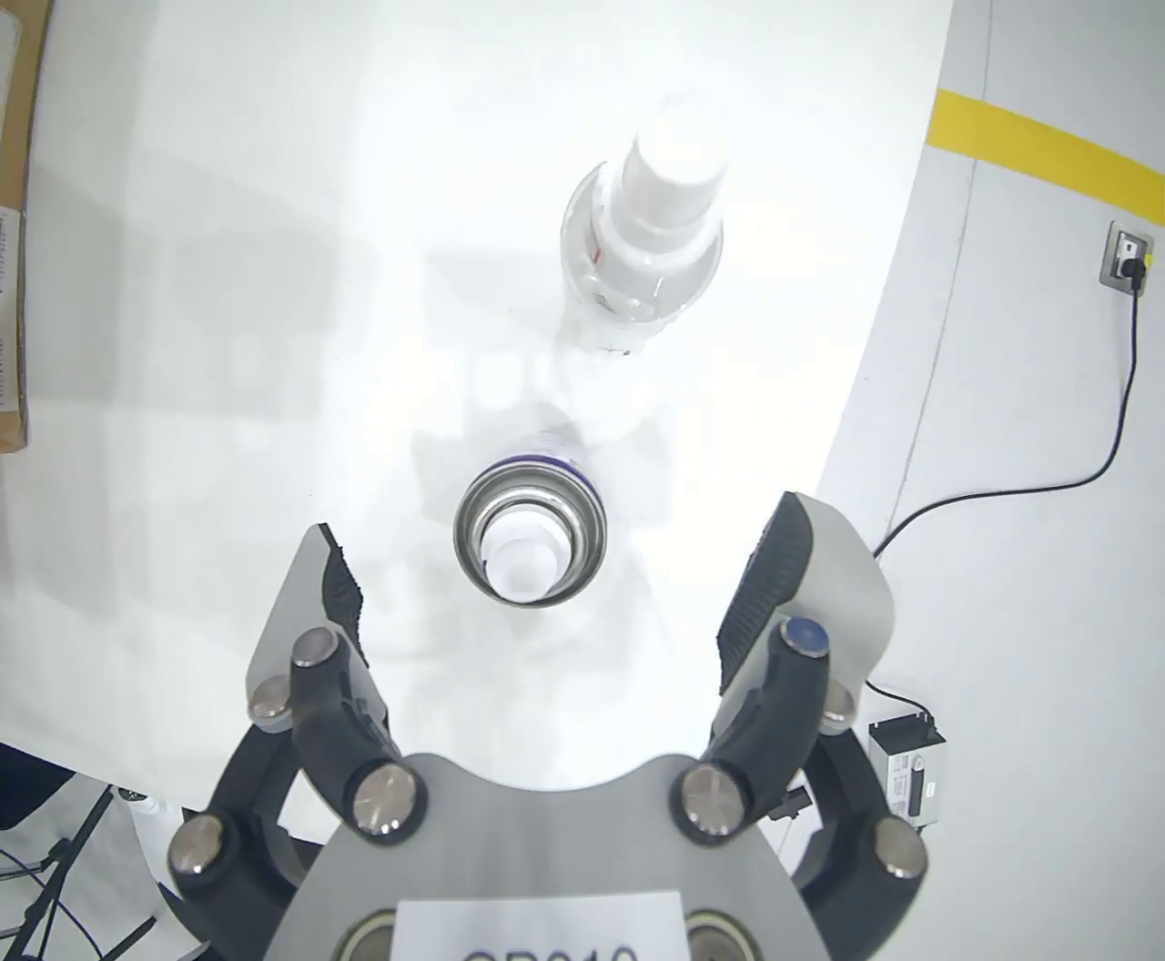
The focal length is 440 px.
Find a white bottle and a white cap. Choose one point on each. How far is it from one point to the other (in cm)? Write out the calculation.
White bottle: pixel (641, 241), depth ~ 8.1 cm
White cap: pixel (523, 541), depth ~ 11.0 cm
Offset across the image ~ 6.6 cm
Depth offset = 11.0 - 8.1 = 2.9 cm
Distance = sqrt(offset across the image**2 + depth offset**2) = sqrt(6.6**2 + 2.9**2) = 7.2 cm
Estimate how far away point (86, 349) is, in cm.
20.6
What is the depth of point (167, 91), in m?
0.176
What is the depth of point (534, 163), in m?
0.181
